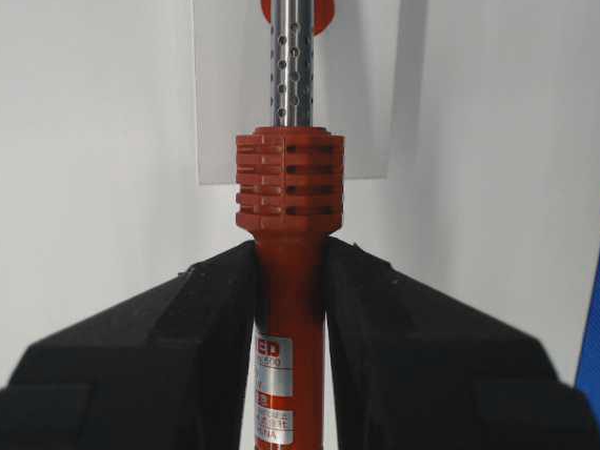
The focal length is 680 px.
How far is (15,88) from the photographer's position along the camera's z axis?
0.674 feet

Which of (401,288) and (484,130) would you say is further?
(484,130)

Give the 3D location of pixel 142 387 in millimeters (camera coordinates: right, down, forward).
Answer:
(-17, 18, 76)

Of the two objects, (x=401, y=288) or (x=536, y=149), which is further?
(x=536, y=149)

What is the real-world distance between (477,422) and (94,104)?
0.170 m

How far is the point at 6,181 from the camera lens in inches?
8.48

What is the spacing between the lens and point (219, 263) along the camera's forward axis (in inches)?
5.03

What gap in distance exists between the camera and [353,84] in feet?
0.624

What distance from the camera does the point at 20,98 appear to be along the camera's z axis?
207 mm

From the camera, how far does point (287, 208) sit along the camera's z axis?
14.8 cm

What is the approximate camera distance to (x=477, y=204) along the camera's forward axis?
0.241 meters

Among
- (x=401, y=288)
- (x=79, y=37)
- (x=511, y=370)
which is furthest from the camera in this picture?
(x=79, y=37)

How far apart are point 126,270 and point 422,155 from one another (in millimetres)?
108

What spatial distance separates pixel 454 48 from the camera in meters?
0.219

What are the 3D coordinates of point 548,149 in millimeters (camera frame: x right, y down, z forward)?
(86, -26, 237)

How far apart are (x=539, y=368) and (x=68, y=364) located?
0.055m

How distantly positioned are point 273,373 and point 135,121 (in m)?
0.101

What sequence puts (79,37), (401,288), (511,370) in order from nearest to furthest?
(511,370), (401,288), (79,37)

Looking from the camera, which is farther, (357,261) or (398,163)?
(398,163)

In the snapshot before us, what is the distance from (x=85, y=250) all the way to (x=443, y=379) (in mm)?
174

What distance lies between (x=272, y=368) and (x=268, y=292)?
17 millimetres

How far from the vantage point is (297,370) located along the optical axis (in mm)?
153

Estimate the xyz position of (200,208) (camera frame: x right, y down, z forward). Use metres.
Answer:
(-0.033, -0.005, 0.228)
